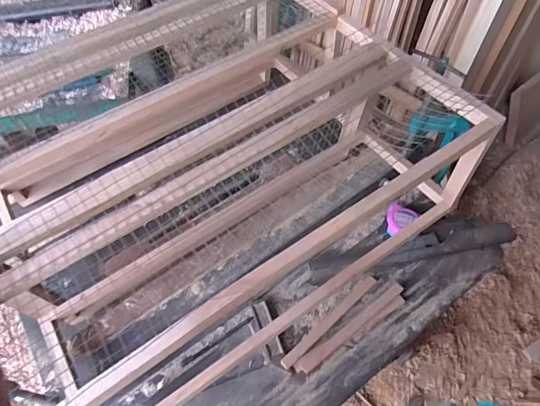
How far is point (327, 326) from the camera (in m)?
0.655
